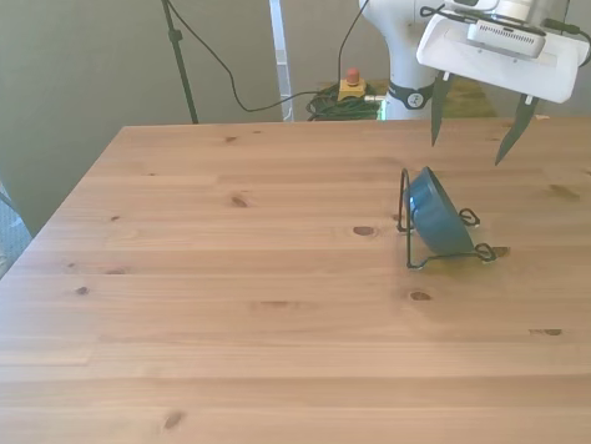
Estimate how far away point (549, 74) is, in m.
0.59
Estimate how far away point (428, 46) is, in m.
0.63
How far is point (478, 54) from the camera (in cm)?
61.3
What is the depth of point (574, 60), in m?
0.58
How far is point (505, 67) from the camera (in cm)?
60.7
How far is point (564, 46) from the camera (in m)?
0.58
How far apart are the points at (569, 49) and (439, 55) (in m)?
0.15
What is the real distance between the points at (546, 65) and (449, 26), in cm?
12.8
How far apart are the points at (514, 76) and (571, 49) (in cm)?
7.1
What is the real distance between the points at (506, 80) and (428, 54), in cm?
10.4
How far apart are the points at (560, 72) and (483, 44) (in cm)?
9.9
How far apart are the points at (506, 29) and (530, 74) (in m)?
0.06
